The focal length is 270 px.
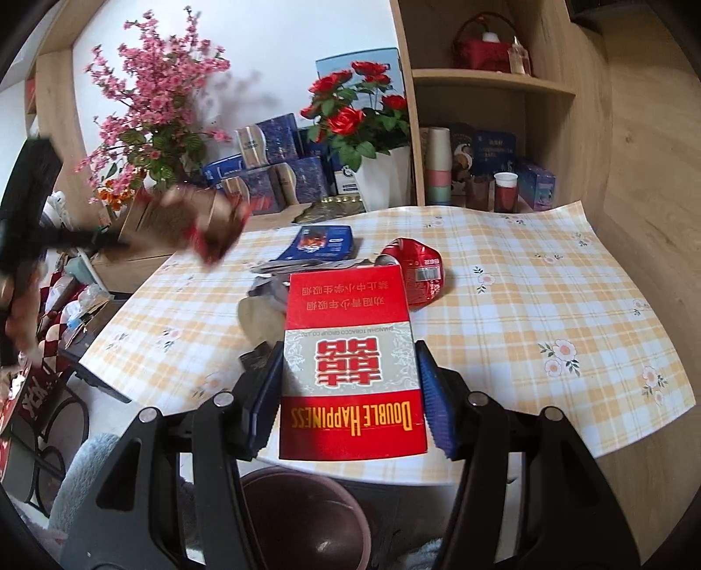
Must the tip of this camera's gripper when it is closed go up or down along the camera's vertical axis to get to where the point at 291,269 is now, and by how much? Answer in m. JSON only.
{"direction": "up", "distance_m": 0.052}

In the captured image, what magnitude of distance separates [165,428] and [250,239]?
0.678m

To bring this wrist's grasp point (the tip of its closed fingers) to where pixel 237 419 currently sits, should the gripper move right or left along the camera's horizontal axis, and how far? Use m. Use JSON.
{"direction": "left", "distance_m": 0.036}

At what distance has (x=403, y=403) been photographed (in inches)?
3.66

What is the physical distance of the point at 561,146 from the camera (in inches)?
19.03

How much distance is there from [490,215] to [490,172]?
29.5 cm

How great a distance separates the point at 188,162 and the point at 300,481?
4.236 feet

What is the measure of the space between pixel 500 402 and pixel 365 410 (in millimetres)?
233

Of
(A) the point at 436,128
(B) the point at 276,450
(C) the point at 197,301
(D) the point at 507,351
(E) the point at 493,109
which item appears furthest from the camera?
(E) the point at 493,109

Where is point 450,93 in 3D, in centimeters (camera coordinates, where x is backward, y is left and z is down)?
(-68.5, -32.6, -61.5)

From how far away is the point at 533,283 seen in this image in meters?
0.377

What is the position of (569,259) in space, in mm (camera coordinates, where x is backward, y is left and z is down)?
(-408, -435, -44)

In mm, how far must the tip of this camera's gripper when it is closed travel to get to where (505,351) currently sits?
258

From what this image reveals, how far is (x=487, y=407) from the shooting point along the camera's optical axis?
69 millimetres

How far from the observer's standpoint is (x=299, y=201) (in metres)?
0.922

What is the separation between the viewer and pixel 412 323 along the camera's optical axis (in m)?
0.363

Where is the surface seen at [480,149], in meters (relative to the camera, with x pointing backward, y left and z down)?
(-0.721, -0.415, -0.421)

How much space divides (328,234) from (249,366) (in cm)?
32.0

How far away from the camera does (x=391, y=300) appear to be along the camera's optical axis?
0.395 ft

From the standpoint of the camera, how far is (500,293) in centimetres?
37.5

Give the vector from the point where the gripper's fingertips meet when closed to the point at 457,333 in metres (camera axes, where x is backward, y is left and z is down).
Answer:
(-0.204, -0.139, 0.032)

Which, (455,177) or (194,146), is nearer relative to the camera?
(455,177)

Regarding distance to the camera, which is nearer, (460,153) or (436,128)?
(436,128)

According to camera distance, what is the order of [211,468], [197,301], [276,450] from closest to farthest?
[211,468]
[276,450]
[197,301]

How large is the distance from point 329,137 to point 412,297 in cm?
43.6

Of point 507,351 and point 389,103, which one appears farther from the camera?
point 389,103

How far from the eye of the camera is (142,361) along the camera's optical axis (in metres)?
0.368
